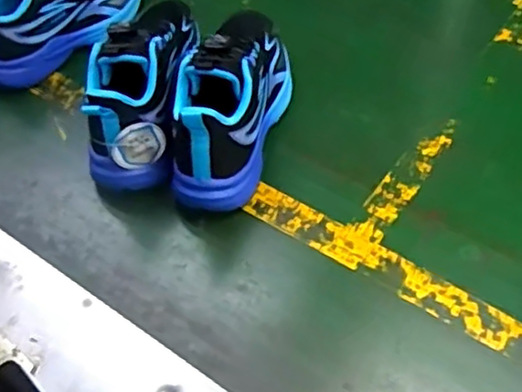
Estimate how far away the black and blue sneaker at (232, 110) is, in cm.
62.1
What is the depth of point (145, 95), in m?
0.62
